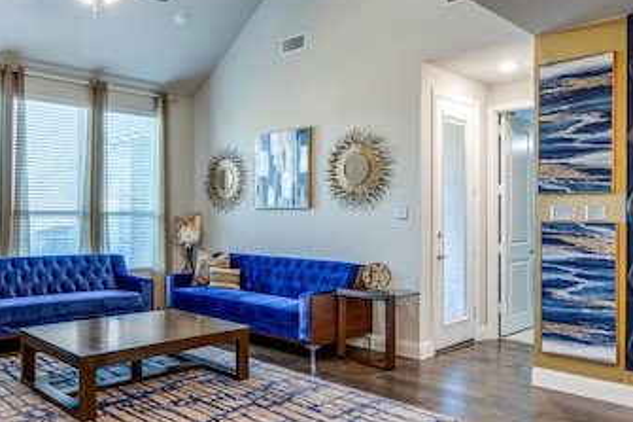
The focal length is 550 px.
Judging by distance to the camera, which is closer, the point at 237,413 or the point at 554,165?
the point at 237,413

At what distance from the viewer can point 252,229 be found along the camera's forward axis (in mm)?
6435

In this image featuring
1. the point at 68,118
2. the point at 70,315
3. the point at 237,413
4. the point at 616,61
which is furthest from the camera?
the point at 68,118

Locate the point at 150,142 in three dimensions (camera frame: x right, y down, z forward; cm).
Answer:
(-213, -87, 677)

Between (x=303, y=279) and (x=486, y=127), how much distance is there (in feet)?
8.08

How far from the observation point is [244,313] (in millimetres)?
5157

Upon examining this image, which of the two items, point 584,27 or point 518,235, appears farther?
point 518,235

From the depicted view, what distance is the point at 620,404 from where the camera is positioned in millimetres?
4030

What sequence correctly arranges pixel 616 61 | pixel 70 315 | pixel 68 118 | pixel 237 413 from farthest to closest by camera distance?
1. pixel 68 118
2. pixel 70 315
3. pixel 616 61
4. pixel 237 413

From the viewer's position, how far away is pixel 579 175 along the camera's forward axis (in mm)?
4230

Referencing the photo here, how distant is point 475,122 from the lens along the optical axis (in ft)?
19.1

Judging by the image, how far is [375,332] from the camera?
5.26 m

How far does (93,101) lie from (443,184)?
156 inches

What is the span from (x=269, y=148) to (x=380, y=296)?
2371 millimetres

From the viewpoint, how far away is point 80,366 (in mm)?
3102

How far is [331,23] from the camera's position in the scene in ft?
18.7

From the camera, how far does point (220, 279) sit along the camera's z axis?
5.97 meters

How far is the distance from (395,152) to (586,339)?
211cm

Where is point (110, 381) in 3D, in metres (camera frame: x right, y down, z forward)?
(-1.51, 1.24, 3.84)

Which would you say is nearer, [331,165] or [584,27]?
[584,27]

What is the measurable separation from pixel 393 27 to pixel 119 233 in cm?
384

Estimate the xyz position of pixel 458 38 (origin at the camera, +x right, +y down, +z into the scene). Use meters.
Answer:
(1.16, -1.45, 4.87)

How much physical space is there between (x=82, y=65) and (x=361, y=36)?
3.10 metres
